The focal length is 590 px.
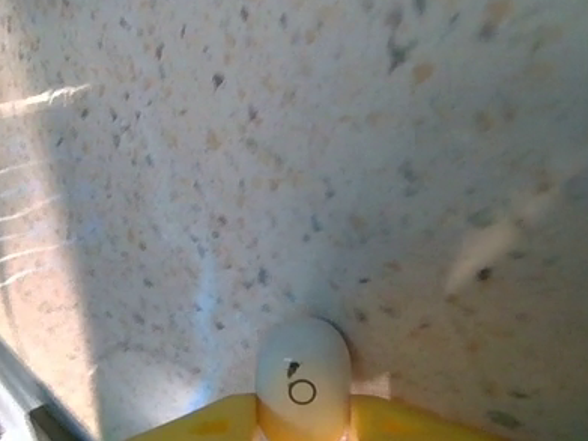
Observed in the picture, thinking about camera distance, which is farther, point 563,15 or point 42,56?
point 42,56

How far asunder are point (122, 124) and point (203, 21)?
43mm

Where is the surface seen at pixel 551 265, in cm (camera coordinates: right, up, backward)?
(2.7, -0.5, -6.2)

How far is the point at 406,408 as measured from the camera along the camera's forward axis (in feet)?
0.280

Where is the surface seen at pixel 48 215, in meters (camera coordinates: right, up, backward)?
(-0.080, 0.002, -0.193)

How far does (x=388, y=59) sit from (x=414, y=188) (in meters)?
0.016

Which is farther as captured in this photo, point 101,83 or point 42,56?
point 42,56

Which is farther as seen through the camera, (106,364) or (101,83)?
(106,364)

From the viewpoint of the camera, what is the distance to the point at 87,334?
0.679 ft

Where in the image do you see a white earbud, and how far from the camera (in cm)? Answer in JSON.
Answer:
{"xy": [303, 377], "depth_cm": 8.8}

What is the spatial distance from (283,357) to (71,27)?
0.298 feet

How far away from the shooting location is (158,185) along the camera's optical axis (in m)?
0.125

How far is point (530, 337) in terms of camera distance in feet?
0.220

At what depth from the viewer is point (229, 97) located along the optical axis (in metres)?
0.095

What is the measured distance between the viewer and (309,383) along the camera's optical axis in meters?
0.088

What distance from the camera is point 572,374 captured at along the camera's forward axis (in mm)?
65

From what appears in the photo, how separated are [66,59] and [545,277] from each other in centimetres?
12.0

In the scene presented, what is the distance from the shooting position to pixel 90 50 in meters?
0.128
